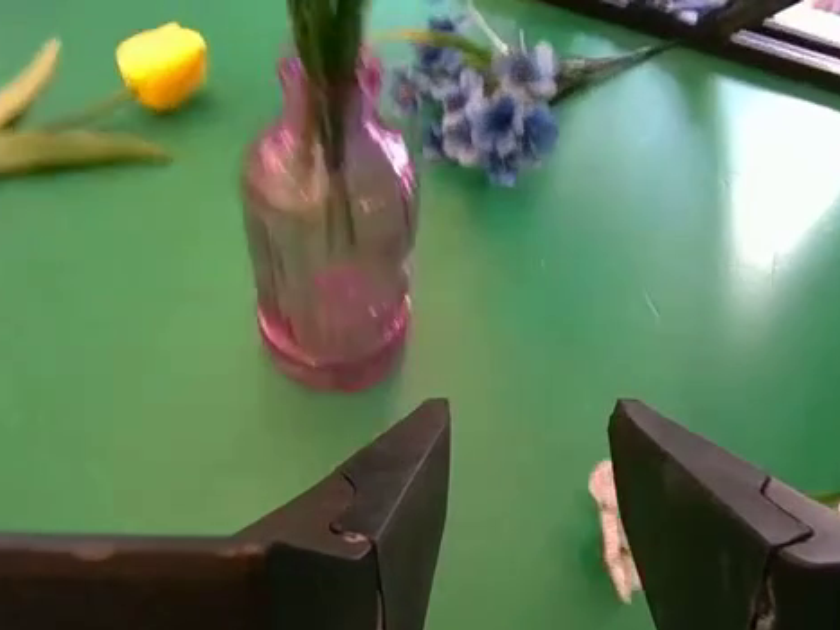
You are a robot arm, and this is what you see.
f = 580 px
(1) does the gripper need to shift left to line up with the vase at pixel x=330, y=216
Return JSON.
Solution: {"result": true}
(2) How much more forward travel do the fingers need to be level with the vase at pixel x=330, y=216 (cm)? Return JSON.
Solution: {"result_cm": 9.5}
